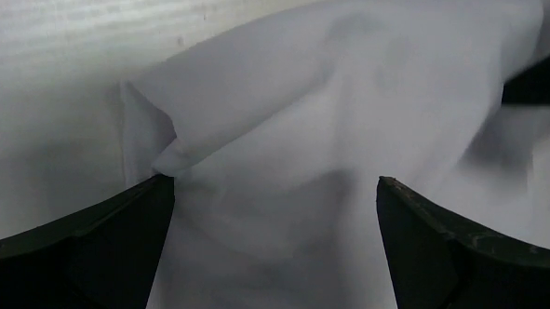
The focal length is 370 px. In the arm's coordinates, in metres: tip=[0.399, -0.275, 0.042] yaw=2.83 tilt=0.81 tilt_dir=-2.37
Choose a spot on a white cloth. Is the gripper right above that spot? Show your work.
White cloth: at (277, 121)
Where the gripper would land: (264, 178)
Error right in the picture ≈ 0.006 m
Error up in the picture ≈ 0.024 m
Picture right, in the arm's axes = (cos(yaw), sin(yaw)) = (cos(2.83), sin(2.83)) = (-0.952, 0.307)
Picture up, in the arm's axes = (-sin(yaw), cos(yaw)) = (-0.307, -0.952)
Move = error right * picture right + error up * picture up = 0.006 * (-0.952, 0.307) + 0.024 * (-0.307, -0.952) = (-0.013, -0.021) m
Target = tip + move = (0.399, -0.275) + (-0.013, -0.021) = (0.386, -0.296) m
Distance to move = sqrt((-0.013)^2 + (-0.021)^2) = 0.025 m
Lined up (within 0.02 m)? 0.025 >= 0.02, so no
